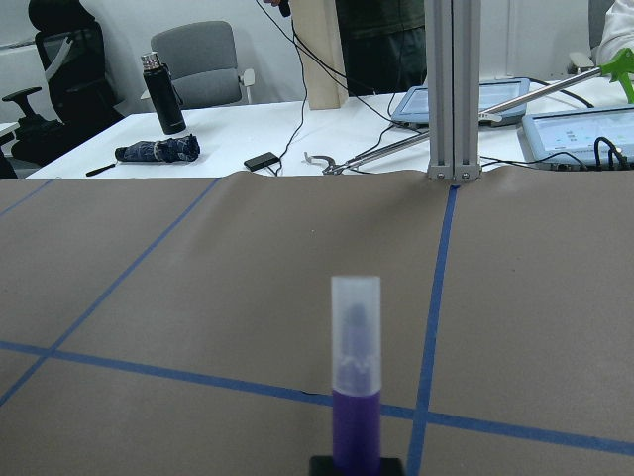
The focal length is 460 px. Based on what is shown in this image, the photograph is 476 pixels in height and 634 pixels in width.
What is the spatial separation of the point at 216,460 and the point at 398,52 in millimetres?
1408

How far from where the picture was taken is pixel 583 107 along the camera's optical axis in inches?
38.75

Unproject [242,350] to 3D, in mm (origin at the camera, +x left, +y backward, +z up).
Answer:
(74, -451, -113)

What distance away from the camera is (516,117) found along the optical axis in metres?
0.982

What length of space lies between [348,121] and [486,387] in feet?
3.080

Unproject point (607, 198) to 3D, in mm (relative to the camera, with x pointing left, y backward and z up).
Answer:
(-349, -548, 45)

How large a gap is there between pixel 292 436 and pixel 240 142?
0.962 metres

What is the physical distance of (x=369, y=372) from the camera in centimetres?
14.0

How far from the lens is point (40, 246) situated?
0.712 meters

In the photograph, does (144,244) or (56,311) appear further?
(144,244)

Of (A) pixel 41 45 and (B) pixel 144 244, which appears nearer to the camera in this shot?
(B) pixel 144 244

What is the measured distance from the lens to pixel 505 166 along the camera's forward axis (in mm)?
644

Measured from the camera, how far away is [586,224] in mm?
515

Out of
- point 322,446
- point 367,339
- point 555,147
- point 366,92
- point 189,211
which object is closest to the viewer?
point 367,339

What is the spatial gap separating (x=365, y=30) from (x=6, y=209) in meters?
1.111

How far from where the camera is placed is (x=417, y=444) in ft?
1.115

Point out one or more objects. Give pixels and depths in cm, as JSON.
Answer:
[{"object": "pen", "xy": [357, 397], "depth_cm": 13.9}]

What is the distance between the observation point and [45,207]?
834 mm
